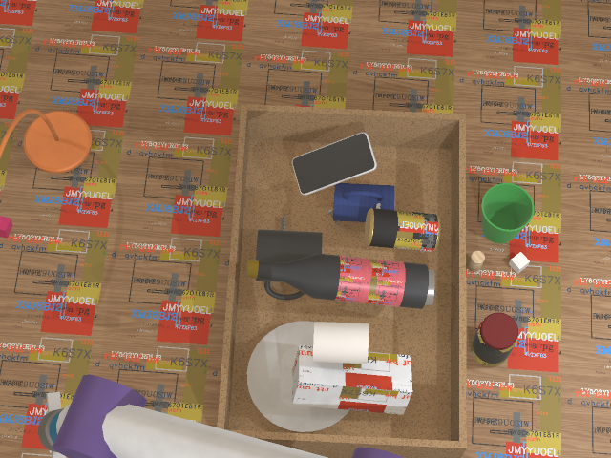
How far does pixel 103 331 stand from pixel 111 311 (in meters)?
0.039

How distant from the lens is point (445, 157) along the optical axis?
229.0cm

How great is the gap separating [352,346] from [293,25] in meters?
0.726

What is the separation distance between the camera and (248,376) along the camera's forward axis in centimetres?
211.0

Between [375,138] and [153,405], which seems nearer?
[153,405]

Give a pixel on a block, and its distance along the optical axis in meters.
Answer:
(518, 262), 2.190 meters

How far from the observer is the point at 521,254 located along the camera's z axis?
219.7cm

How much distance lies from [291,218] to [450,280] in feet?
1.007

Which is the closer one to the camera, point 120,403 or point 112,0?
point 120,403

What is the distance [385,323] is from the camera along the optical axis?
2.167 m

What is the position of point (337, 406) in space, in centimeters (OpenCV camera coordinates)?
(5.3, 29.8, 206.1)

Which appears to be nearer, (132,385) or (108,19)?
(132,385)

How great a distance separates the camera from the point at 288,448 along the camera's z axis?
4.967ft

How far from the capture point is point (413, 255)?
2.216 meters

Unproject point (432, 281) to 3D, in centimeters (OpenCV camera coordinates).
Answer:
(22.0, 9.0, 213.3)

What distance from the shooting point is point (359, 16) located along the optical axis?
2407 millimetres

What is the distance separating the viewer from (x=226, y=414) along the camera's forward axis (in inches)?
79.66

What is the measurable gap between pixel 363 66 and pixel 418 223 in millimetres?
404

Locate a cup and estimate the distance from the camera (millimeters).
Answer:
(505, 212), 2246 millimeters
